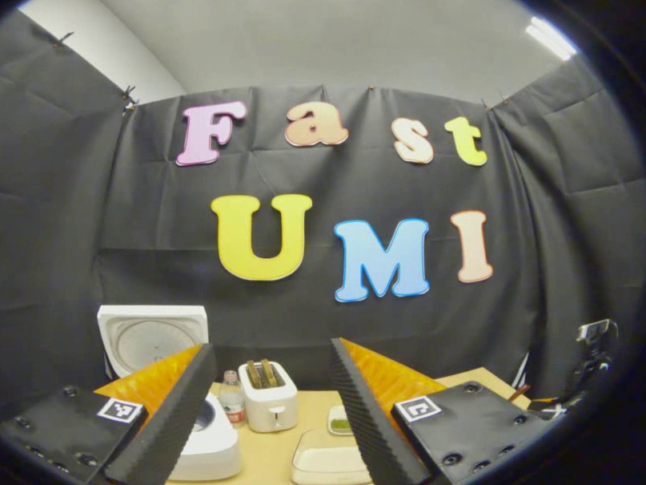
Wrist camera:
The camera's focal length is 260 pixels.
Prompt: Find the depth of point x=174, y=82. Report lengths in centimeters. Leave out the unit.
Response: 209.5

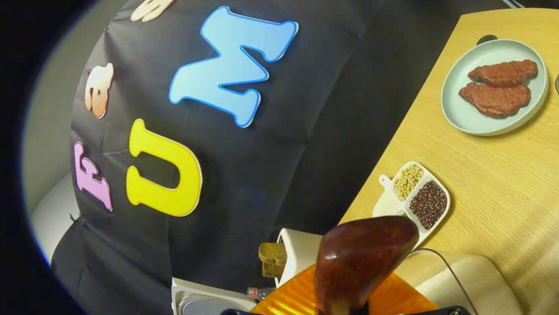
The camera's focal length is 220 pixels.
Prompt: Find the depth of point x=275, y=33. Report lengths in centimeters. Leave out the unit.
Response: 49.6

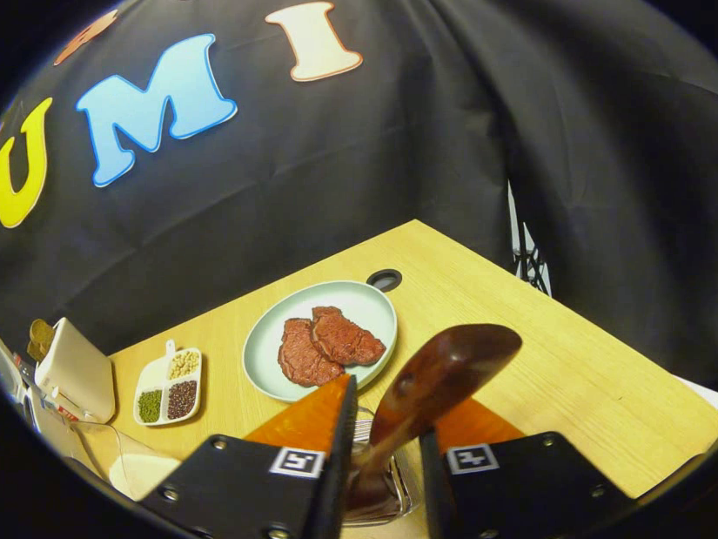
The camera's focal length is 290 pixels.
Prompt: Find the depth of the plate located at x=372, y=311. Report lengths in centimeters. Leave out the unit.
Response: 33.9

